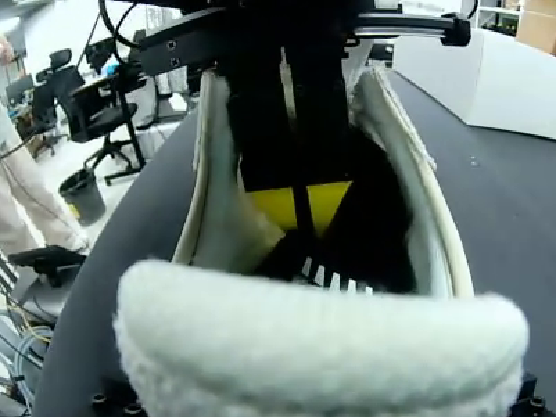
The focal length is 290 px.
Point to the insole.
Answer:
[333,277]

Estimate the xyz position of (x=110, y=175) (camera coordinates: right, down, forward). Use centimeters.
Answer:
(-123.1, -27.6, 189.2)

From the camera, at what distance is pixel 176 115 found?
176.0 centimetres

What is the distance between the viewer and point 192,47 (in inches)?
4.08

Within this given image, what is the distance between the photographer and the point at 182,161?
298 mm

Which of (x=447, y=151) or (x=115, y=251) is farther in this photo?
(x=447, y=151)

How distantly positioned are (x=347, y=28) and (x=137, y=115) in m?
2.211

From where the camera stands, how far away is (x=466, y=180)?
22.8cm

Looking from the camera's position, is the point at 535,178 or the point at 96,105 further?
the point at 96,105

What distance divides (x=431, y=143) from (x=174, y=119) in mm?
1787

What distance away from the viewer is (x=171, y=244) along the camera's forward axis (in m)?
0.197

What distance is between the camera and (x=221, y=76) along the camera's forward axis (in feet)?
0.383

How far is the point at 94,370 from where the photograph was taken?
4.85 inches

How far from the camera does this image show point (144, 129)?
175.5 cm

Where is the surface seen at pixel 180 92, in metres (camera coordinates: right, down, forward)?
(-0.692, -0.819, 1.866)

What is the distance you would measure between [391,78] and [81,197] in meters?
1.651

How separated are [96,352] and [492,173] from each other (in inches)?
14.13

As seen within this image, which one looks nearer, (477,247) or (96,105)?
(477,247)
